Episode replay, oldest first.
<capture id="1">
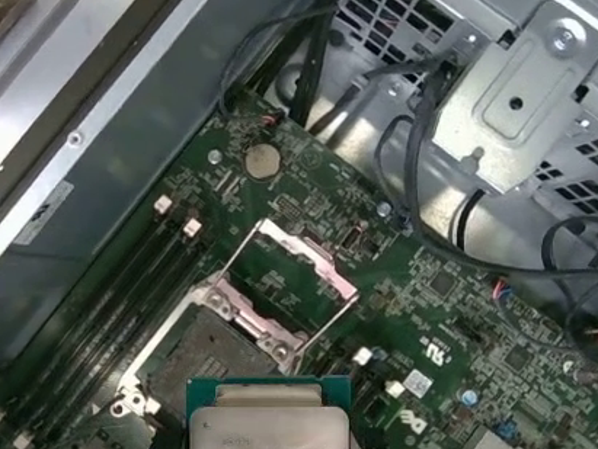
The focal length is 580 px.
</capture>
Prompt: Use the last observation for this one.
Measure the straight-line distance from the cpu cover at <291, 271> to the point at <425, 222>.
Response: 0.081 m

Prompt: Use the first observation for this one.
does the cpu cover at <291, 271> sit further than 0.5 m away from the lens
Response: no

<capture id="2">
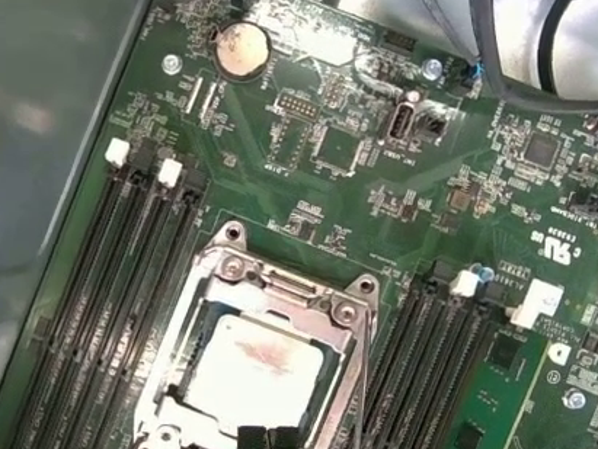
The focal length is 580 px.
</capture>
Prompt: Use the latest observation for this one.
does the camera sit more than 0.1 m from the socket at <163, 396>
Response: yes

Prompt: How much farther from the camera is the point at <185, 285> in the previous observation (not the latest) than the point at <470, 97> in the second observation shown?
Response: 0.089 m

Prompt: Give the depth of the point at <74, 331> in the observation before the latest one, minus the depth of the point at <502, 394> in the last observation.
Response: 0.103 m

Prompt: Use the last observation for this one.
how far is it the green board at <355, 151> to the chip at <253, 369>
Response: 0.092 m

